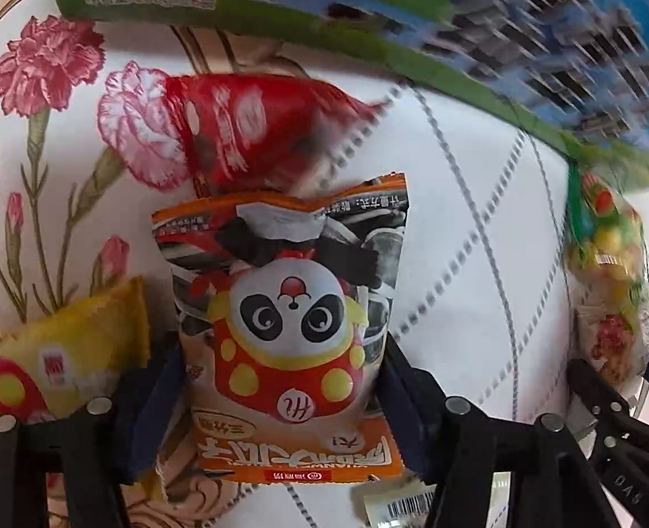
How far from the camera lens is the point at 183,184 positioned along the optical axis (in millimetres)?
92

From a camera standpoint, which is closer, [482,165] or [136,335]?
[136,335]

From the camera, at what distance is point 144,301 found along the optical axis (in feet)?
0.288

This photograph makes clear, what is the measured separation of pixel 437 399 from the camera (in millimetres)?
78

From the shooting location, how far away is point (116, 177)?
0.085 metres

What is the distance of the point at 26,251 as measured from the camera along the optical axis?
7.9cm

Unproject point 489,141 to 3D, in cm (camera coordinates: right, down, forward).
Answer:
(6.3, -4.4, 11.3)

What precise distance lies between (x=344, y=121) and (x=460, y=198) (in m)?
0.046

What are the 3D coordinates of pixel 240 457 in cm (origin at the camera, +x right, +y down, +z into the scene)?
(-2.3, 5.9, 9.1)

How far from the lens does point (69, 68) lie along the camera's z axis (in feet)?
0.247

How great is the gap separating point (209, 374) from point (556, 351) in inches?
5.66

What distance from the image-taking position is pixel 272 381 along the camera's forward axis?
0.086 meters

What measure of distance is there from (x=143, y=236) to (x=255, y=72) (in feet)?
0.196

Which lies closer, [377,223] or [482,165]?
[377,223]

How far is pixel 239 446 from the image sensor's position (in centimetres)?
9.0

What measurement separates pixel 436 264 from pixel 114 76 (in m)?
0.118

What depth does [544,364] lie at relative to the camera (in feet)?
0.413

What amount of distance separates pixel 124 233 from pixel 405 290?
86 mm

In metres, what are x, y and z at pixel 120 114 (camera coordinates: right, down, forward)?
(-0.060, -0.045, 0.083)

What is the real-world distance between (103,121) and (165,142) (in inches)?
0.86
